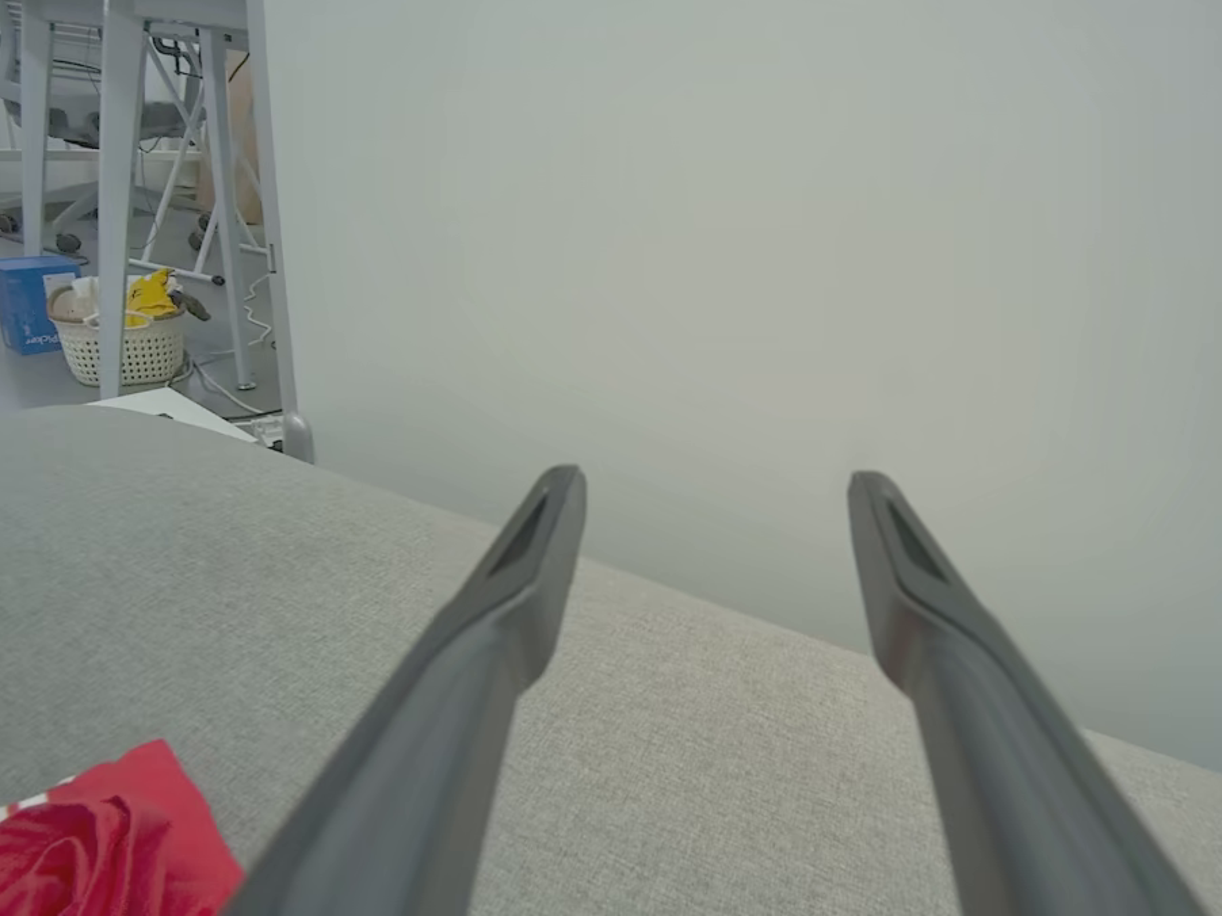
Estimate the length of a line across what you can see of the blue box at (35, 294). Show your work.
True span ≈ 22.6 cm
Opposite edges: (33, 256), (39, 352)
Apparent span = sqrt((39 - 33)^2 + (352 - 256)^2) = 96 px
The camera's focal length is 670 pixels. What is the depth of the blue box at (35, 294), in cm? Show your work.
Depth = focal length * true span / apparent span = 670 * 22.6 / 96 = 157.7 cm
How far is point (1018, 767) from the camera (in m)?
0.062
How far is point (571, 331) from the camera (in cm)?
64.6
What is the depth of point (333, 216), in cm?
71.9
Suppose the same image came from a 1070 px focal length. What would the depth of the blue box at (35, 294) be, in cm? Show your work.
Depth = focal length * true span / apparent span = 1070 * 22.6 / 96 = 251.9 cm
